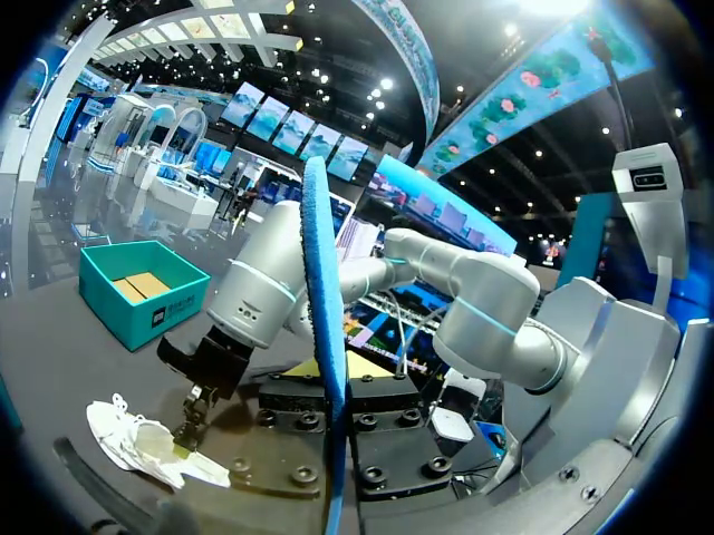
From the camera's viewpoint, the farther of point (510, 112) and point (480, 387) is point (510, 112).
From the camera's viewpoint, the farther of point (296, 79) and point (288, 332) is point (296, 79).
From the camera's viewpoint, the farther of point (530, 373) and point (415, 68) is point (415, 68).
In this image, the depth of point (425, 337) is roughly 2.48 metres.
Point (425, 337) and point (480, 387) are 1.07 metres apart.
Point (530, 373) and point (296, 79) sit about 7.16 metres from each other.
